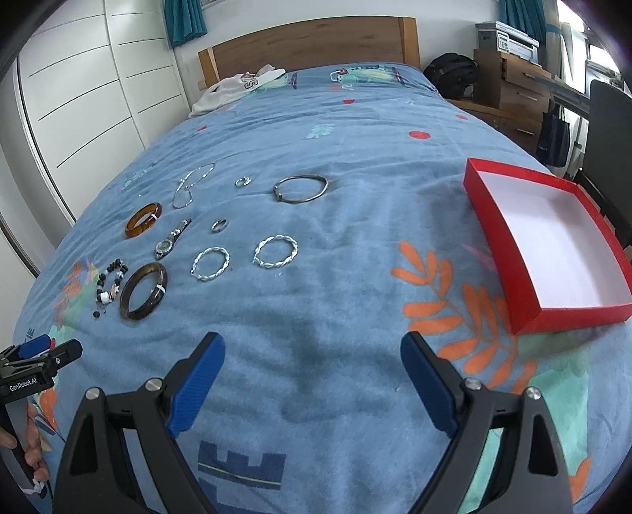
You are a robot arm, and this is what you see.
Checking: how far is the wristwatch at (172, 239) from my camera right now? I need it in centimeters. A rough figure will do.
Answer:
27 centimeters from the camera.
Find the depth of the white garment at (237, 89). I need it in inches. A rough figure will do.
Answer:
Somewhere near 42 inches.
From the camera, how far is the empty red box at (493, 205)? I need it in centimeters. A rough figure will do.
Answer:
17 centimeters or so.
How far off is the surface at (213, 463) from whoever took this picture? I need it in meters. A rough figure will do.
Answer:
It's 0.11 meters away.
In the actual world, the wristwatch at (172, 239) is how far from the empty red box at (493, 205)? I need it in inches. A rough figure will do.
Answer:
I get 14 inches.
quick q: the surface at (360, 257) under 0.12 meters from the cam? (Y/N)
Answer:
N
